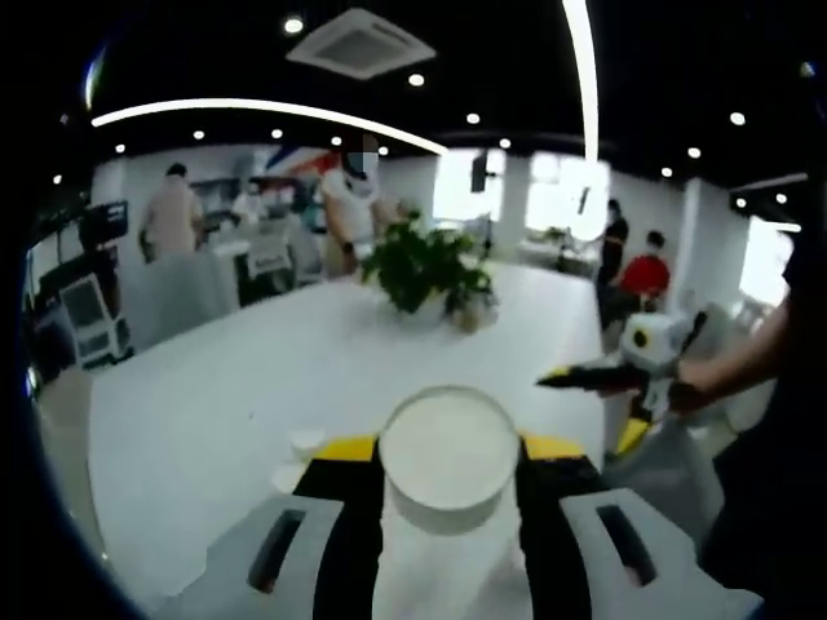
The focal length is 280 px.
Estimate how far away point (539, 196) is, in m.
4.532
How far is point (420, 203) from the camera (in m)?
5.440
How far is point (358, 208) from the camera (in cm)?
139.9
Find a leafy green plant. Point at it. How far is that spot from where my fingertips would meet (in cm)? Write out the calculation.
Where the fingertips would meet: at (435, 423), depth ~ 12.4 cm
Leafy green plant: at (415, 265), depth ~ 71.1 cm
Forward = object depth - fingertip depth = 71.1 - 12.4 = 58.7 cm
Right of the fingertips ~ -6.4 cm
Down from the fingertips ~ -18.6 cm
Distance = sqrt(forward**2 + right**2 + down**2) = sqrt(58.7**2 + (-6.4)**2 + (-18.6)**2) = 61.9 cm
